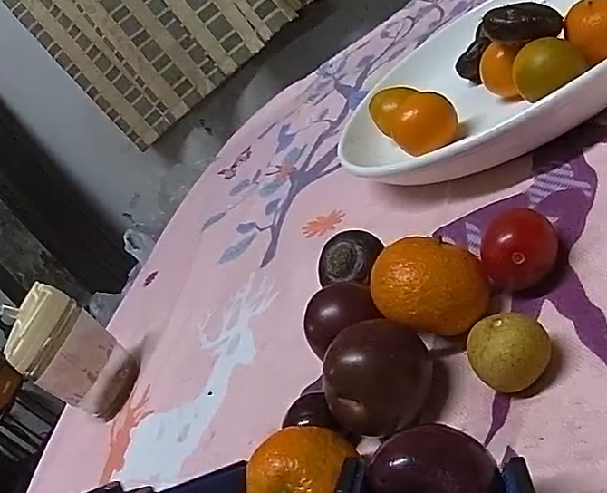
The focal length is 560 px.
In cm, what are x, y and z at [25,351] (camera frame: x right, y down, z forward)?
(-24.5, 7.8, 43.5)

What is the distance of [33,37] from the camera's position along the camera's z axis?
4.842 ft

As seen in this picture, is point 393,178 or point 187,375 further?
point 187,375

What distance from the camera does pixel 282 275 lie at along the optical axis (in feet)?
1.224

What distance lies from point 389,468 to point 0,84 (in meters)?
1.942

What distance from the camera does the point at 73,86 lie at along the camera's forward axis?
1557mm

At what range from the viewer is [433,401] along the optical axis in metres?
0.191

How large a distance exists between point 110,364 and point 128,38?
1.070 metres

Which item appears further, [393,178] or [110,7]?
[110,7]

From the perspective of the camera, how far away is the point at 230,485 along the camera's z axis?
195 mm

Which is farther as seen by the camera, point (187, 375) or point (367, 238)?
point (187, 375)

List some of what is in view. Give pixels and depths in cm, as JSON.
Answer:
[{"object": "lidded cup", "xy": [66, 349], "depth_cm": 44.5}, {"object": "dark red cherry", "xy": [433, 486], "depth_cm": 10.1}]

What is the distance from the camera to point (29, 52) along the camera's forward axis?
1.506 m

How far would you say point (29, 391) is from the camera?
262.9cm

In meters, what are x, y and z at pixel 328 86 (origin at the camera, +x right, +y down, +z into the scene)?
(0.025, -0.206, 0.700)

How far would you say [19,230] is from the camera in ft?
5.595

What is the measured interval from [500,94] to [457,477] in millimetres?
260

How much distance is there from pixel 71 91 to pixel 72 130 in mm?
141
